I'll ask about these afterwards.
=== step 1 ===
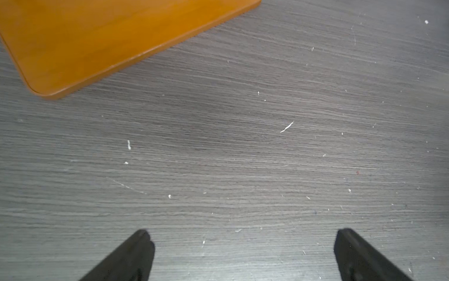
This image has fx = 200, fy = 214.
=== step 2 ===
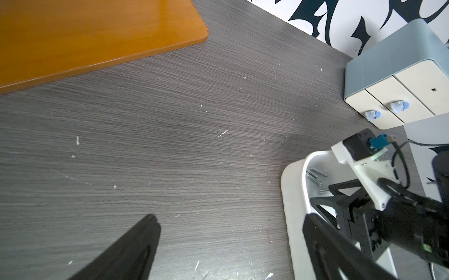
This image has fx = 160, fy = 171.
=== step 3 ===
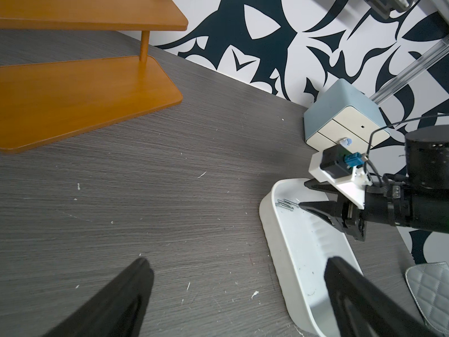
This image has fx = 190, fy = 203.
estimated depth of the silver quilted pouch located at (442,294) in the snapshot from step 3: 0.434 metres.
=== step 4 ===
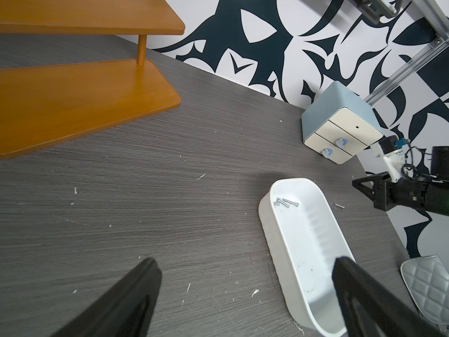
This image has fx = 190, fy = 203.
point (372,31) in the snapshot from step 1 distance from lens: 0.303 metres.
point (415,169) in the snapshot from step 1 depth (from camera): 0.270 metres.
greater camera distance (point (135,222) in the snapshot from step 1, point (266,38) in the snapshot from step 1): Point (266,38) in the snapshot from step 1.
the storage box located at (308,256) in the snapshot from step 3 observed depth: 0.393 metres.
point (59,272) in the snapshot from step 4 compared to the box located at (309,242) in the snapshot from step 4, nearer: Point (59,272) in the snapshot from step 4.
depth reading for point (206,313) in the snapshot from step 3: 0.275 metres.
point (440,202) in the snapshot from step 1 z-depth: 0.267 metres.
